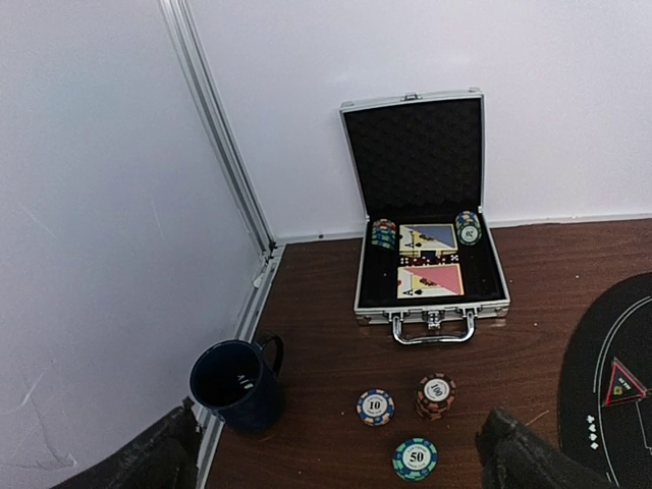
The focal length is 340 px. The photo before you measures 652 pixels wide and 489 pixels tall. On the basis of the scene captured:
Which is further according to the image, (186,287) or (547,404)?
(186,287)

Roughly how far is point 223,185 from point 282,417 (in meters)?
0.385

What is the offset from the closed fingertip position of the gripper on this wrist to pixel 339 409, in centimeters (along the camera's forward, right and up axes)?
(28.1, 0.5, -12.8)

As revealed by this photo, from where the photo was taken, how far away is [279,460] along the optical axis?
335mm

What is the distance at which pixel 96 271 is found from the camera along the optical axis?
304 mm

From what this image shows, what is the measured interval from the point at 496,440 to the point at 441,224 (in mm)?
498

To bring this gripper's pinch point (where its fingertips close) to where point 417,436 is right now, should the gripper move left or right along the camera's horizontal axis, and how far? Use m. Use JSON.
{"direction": "right", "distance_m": 0.088}

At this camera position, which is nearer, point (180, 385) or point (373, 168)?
point (180, 385)

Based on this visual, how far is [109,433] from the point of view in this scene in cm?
28.1

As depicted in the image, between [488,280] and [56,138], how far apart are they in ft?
1.791

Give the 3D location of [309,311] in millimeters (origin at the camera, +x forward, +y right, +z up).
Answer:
(506, -38, -84)

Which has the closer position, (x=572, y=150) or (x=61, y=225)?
(x=61, y=225)

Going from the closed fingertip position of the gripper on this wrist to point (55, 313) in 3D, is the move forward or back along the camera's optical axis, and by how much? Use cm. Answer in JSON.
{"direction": "forward", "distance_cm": 15.5}

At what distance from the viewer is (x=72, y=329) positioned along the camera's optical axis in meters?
0.266

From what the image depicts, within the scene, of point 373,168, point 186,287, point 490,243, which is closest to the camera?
point 186,287

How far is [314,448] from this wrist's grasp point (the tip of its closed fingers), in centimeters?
29.7

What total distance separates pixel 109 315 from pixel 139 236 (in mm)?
104

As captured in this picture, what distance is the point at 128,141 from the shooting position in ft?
1.155

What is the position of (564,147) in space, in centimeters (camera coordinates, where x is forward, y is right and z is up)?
(46.4, 38.3, 17.9)

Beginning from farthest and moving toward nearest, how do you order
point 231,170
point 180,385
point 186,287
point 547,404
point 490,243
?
point 231,170, point 490,243, point 186,287, point 180,385, point 547,404

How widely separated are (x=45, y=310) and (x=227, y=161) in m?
0.398

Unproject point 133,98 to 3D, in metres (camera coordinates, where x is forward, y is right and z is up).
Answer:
(0.353, -0.255, 0.198)

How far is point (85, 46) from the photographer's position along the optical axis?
26.5 centimetres

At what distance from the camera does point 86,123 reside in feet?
0.935

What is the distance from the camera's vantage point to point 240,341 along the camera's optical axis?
1.235 feet

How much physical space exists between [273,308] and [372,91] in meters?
0.367

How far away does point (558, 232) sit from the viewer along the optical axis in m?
0.510
